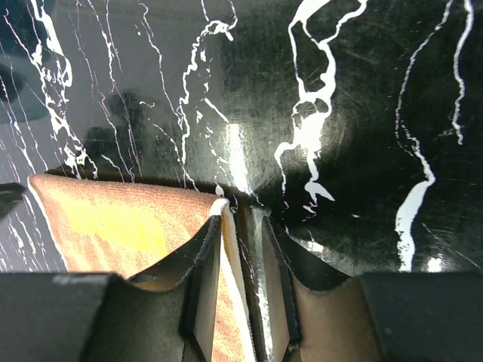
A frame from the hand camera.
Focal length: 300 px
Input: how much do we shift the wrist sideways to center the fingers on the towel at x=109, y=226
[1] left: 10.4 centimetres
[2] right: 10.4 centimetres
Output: [1] left: 10.4 centimetres
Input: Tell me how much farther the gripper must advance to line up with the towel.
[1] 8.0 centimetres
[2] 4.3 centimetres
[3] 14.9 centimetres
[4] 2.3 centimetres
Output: [2] 4.3 centimetres
